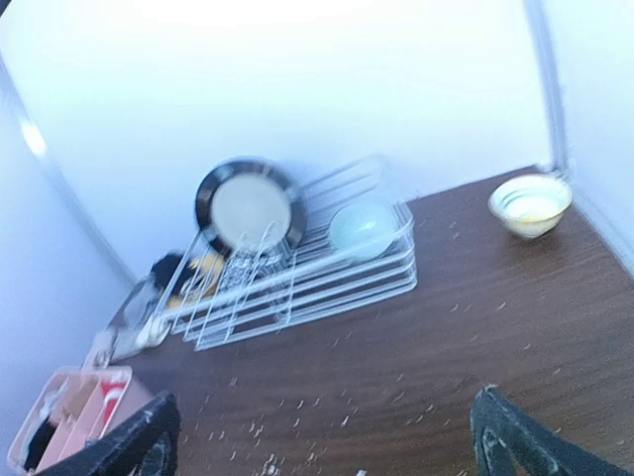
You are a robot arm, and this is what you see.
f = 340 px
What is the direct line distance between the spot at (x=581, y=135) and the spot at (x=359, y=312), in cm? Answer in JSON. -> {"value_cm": 47.9}
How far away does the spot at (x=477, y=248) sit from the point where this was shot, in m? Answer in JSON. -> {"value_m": 0.496}
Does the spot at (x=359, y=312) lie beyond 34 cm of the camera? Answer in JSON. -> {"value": true}
